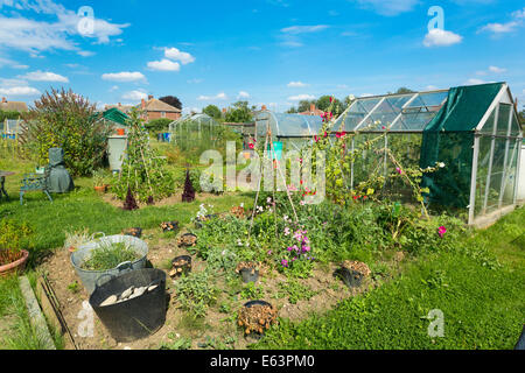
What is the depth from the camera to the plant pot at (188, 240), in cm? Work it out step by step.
Edge pixels: (178, 240), (196, 240)
True size across the line of sight ~ 30.2 cm
Size in pixels = 196 - 178 = 18 px
Focal length ~ 290 px
Distance = focal length * true size / size in pixels = 290 * 30.2 / 18 = 486.6 cm
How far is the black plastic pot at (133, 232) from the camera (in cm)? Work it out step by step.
Edge pixels: (123, 231), (141, 235)
True size across the line of sight ~ 32.5 cm
Size in pixels = sqrt((141 - 123)**2 + (235 - 231)**2) = 18 px
Distance = focal length * true size / size in pixels = 290 * 32.5 / 18 = 523.6 cm
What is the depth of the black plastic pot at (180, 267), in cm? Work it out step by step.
Edge pixels: (179, 255), (179, 276)
True size across the line of sight ~ 28.0 cm
Size in pixels = 276 - 255 = 21 px
Distance = focal length * true size / size in pixels = 290 * 28.0 / 21 = 386.7 cm
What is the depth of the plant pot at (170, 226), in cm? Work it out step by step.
Edge pixels: (160, 226), (178, 225)
True size across the line of sight ~ 35.0 cm
Size in pixels = sqrt((178 - 160)**2 + (226 - 225)**2) = 18 px
Distance = focal length * true size / size in pixels = 290 * 35.0 / 18 = 563.9 cm
